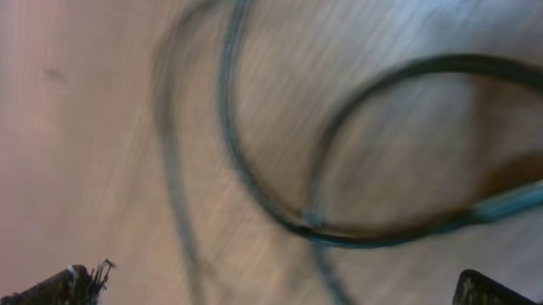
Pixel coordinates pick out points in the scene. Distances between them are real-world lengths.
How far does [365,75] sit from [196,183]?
0.109 m

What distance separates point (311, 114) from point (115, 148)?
0.139 metres

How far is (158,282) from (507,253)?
0.203 m

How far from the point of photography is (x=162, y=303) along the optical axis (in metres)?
0.245

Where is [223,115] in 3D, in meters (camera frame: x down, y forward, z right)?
(-0.018, 0.176, -0.023)

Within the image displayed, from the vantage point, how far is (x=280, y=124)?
0.526ft

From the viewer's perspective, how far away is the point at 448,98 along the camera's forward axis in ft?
0.401

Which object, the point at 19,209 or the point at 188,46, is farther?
the point at 19,209

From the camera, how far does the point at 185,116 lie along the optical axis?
19.0 centimetres

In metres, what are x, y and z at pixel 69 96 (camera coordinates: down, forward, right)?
(-0.037, 0.241, -0.134)

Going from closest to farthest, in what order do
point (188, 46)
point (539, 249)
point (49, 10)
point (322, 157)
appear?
point (539, 249) < point (322, 157) < point (188, 46) < point (49, 10)

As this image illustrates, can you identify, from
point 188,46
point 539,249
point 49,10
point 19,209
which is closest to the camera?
point 539,249

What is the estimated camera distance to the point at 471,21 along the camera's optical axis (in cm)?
11.3

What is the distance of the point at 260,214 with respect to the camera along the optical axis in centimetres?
17.9

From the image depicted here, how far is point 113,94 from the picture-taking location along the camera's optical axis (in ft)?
0.710

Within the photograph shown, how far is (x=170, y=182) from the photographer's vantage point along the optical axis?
20.8cm

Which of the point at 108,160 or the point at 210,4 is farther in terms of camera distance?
the point at 108,160

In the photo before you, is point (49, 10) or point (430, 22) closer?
point (430, 22)

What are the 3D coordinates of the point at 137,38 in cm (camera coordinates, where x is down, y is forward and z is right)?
(-6.1, 19.4, -7.2)

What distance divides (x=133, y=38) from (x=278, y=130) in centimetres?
9.9

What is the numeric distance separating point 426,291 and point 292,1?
0.424ft

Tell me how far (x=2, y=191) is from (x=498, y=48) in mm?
395

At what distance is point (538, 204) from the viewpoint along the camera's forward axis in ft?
0.379
